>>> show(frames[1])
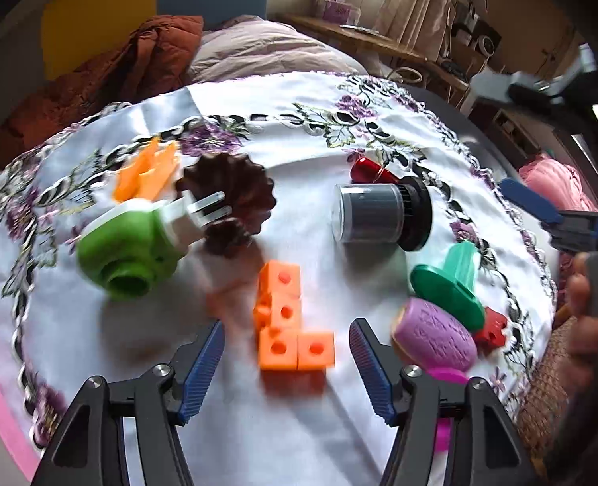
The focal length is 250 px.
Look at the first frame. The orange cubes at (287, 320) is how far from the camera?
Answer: 125mm
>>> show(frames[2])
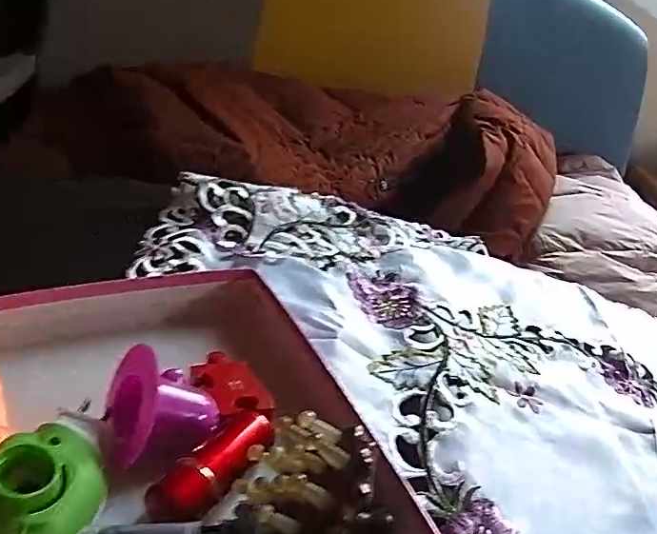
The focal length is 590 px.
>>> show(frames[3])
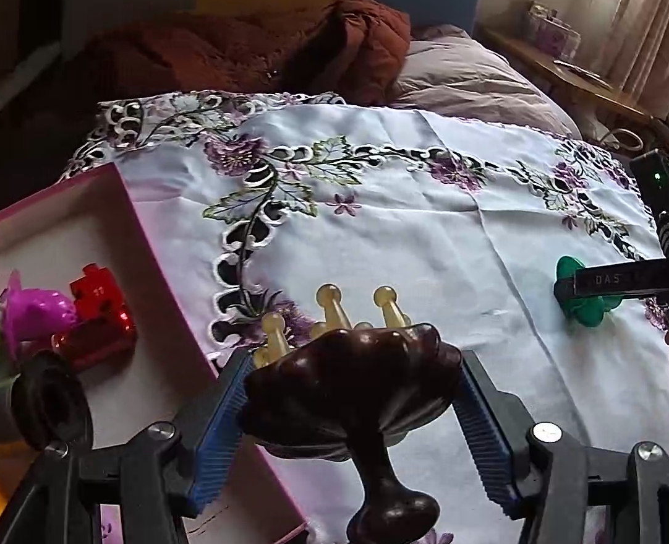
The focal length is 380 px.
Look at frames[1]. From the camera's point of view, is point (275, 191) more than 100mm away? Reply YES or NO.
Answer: YES
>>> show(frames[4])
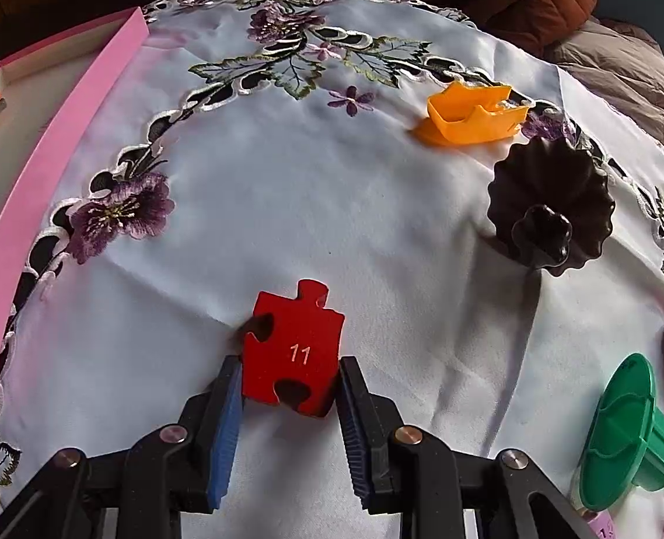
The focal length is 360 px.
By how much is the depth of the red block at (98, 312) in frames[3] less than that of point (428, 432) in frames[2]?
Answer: 131mm
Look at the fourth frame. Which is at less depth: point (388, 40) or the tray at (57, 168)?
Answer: The tray at (57, 168)
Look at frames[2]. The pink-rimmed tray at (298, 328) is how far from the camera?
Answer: 322mm
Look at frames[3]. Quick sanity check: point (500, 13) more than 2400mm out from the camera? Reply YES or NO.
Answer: NO
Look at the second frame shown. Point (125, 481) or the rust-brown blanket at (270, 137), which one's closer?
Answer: Point (125, 481)
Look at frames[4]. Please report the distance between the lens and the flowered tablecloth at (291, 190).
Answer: 163mm
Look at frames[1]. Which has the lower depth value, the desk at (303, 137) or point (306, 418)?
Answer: Point (306, 418)
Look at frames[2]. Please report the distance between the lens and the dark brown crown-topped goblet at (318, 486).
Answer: 209mm
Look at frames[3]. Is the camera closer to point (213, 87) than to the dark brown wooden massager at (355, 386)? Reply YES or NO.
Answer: NO
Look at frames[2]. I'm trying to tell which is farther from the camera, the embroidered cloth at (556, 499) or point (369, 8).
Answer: Point (369, 8)
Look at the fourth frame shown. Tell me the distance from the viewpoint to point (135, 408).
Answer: 113mm
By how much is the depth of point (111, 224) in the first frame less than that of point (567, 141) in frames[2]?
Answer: 971mm
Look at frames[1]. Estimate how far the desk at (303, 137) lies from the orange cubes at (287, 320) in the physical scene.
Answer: 192mm
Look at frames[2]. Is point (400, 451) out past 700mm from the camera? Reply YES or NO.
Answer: NO
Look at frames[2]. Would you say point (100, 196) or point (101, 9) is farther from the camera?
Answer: Point (101, 9)
